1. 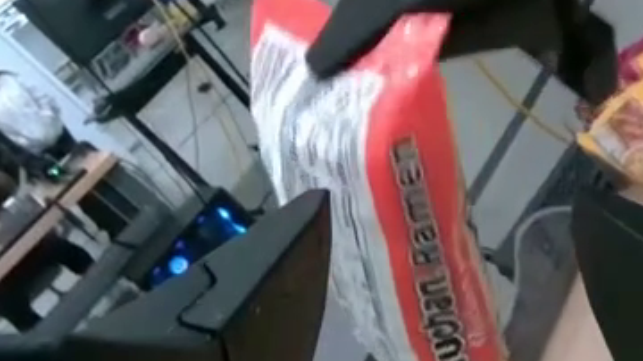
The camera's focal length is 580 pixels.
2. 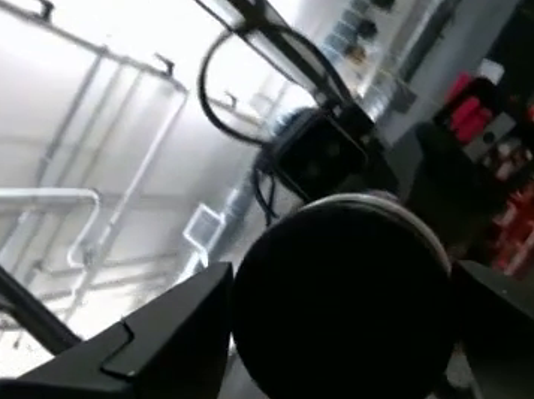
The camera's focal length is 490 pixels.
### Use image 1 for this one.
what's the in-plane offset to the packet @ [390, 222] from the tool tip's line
You'd go 0.011 m to the left and 0.020 m down.

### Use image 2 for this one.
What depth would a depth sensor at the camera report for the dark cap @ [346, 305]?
That's 0.090 m.

